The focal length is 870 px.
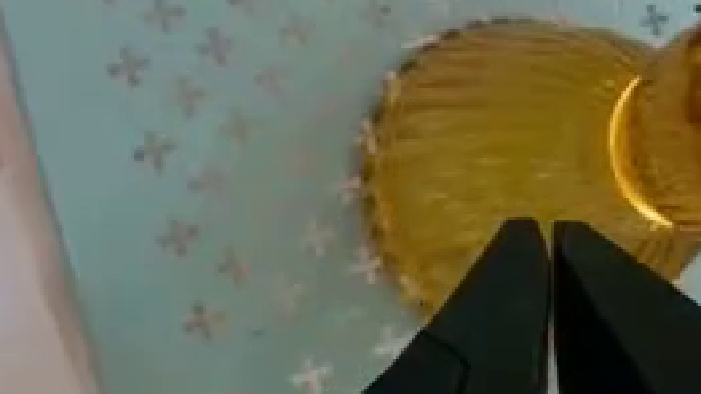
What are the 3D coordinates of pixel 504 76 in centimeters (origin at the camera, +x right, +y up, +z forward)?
(3.0, 2.3, 16.4)

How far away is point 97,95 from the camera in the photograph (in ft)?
0.54

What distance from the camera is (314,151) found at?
171mm

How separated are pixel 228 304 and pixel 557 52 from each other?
7.8cm

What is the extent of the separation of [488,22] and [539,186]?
0.04 meters

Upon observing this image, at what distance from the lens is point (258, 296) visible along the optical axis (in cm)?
16.7

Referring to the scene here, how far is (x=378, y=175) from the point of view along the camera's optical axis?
0.17m

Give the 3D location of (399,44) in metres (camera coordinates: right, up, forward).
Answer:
(0.010, 0.031, 0.176)

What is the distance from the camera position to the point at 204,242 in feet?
0.55

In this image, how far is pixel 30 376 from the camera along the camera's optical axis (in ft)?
1.00

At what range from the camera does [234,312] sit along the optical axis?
0.545 feet

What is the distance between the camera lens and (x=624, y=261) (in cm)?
9.1

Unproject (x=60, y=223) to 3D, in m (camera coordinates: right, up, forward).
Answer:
(-0.050, -0.004, 0.162)

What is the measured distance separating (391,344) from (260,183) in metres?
0.04

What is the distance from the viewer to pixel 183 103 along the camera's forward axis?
16.7cm

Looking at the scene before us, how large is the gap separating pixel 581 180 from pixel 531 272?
0.07 m

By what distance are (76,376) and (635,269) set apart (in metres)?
0.25

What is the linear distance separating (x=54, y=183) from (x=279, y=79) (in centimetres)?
4.4
